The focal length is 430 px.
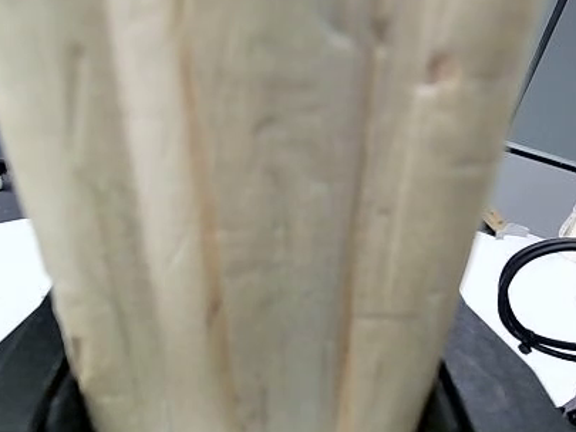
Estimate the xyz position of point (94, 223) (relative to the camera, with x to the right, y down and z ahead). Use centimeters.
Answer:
(-2.3, 0.1, 4.9)

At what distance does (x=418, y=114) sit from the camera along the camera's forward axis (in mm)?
45

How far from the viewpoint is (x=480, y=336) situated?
68 millimetres

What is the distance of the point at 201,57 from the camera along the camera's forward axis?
0.04 meters

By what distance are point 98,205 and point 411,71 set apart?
0.04 meters

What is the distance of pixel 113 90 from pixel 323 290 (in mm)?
33

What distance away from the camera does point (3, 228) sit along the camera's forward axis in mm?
419

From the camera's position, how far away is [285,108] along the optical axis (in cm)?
4.4

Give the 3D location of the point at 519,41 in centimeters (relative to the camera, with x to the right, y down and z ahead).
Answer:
(2.3, -1.8, 4.4)

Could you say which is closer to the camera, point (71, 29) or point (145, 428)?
point (71, 29)

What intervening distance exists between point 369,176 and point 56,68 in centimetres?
3.5

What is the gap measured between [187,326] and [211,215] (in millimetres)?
15

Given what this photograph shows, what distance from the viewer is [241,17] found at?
4.0cm

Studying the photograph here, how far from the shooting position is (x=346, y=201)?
0.160 feet

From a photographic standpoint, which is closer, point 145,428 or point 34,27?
point 34,27

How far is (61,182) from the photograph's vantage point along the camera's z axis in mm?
48

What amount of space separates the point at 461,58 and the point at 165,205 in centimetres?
3.5

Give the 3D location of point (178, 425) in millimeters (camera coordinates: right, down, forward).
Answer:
(-15, 29, 61)

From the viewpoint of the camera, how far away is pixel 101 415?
60 millimetres
